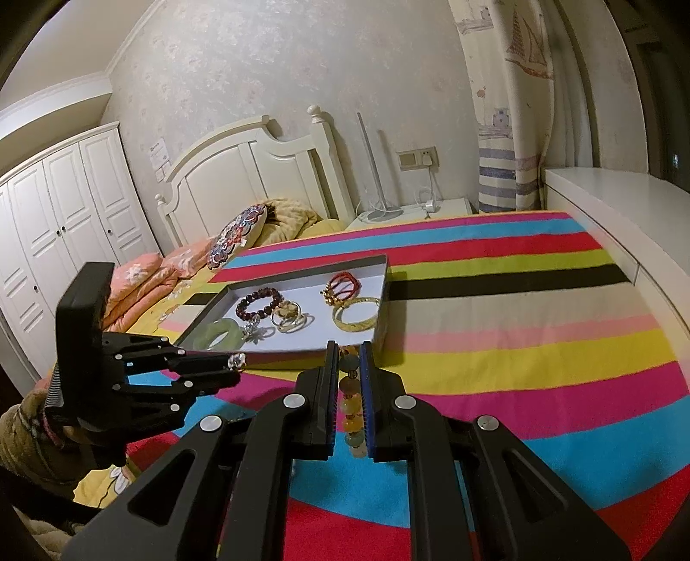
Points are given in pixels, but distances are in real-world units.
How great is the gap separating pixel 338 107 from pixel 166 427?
126.4 centimetres

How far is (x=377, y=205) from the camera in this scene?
3.917ft

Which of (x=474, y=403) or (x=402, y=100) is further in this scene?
(x=402, y=100)

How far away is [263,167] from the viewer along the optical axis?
1256 mm

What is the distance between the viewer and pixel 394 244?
46.1 cm

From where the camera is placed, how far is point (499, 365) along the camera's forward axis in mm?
192

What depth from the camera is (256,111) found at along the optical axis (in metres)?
1.132

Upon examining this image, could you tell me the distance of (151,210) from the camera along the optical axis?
188.1 cm

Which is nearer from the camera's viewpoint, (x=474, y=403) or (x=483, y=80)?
(x=474, y=403)

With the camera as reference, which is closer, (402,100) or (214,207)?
(402,100)

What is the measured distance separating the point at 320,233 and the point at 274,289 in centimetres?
75.9

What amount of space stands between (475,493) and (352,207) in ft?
4.174

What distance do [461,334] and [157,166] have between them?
2319 mm

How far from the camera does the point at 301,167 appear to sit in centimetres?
119.3

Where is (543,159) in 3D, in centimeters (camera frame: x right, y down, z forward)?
(46.7, -29.9, 45.1)

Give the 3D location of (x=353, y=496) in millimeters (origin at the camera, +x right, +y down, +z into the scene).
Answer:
(5, 142, 138)

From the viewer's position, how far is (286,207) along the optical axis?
48.45 inches

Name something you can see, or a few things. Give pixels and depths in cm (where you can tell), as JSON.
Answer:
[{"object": "white sill", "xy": [612, 203]}, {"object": "tray", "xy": [381, 298]}, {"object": "yellow bead bracelet", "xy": [350, 401]}, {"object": "striped cloth", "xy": [517, 345], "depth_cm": 20.0}, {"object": "pillow", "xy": [235, 237], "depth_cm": 101.4}]
